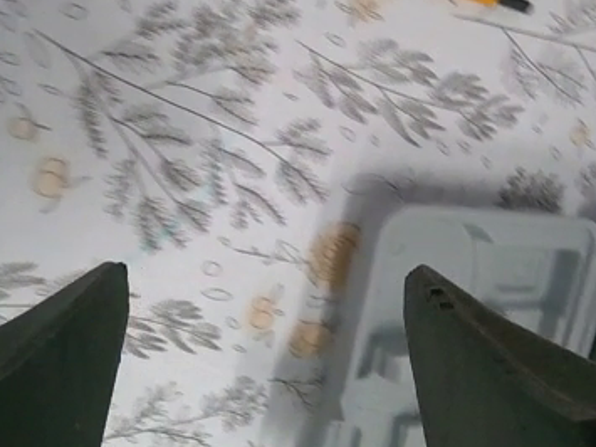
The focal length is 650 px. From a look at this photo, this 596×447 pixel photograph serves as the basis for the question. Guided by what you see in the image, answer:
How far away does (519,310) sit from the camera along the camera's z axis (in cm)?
31.3

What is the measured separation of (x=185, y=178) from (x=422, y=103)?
10.2 centimetres

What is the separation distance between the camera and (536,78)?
0.940 feet

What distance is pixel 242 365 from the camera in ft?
0.886

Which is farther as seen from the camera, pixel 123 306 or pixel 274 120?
pixel 274 120

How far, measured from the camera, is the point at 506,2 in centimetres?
26.3

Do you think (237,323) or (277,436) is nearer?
(237,323)

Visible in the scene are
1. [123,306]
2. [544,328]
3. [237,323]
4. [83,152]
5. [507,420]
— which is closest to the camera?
[507,420]

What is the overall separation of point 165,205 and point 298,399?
108mm

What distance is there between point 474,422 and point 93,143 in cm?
16.2

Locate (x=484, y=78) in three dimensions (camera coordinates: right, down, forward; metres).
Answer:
(0.078, -0.061, 0.275)

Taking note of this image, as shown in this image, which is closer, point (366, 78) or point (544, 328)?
point (366, 78)

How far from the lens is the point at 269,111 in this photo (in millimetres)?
240

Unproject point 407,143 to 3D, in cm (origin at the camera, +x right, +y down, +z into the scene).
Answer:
(4.5, -3.3, 26.9)

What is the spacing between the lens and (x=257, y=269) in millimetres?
259

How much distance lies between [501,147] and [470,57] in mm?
44

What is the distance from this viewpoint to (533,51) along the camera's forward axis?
281 mm

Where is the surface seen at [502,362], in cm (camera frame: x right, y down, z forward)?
(2.8, 1.9, 9.2)

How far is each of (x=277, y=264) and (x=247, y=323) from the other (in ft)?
0.088

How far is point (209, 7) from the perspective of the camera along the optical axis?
220mm

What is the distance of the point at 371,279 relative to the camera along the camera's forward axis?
0.256 metres

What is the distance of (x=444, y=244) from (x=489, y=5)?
100mm

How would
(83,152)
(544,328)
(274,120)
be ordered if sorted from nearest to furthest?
(83,152) → (274,120) → (544,328)
